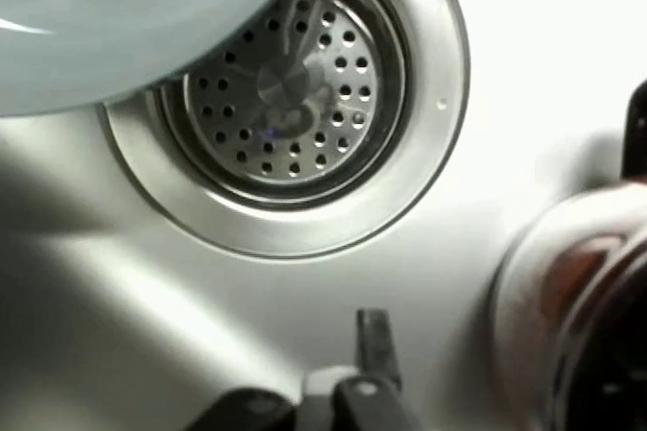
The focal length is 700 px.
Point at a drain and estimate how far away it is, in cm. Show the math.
Pixel: (283, 109)
Edge pixels: (213, 180), (388, 15)
Size in pixels = √((388 − 213)² + (180 − 15)²) = 241 px
Physical size ≈ 7.9 cm
Depth = focal length × physical size / size in pixels = 700 × 7.9 / 241 = 22.9 cm
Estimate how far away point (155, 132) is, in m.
0.234
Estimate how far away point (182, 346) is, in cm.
24.2
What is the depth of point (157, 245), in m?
0.238
